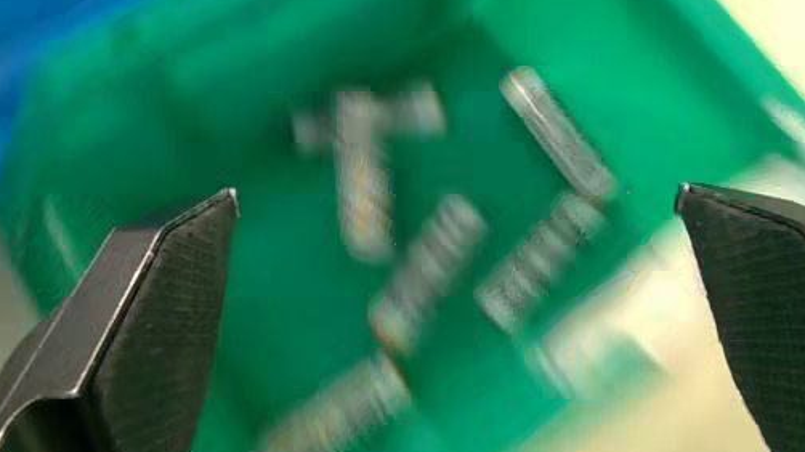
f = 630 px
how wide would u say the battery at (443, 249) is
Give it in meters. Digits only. 0.016
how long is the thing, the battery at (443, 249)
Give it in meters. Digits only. 0.052
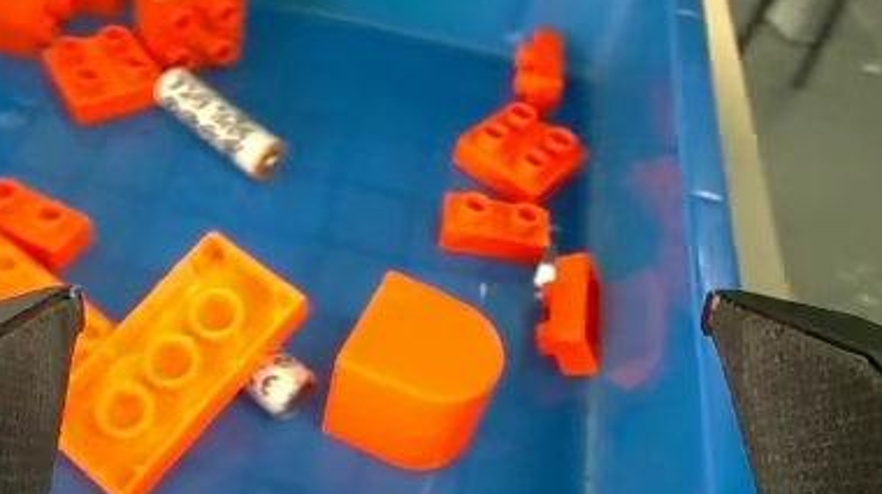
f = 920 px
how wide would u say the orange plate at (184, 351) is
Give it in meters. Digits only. 0.030
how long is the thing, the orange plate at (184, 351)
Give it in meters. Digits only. 0.061
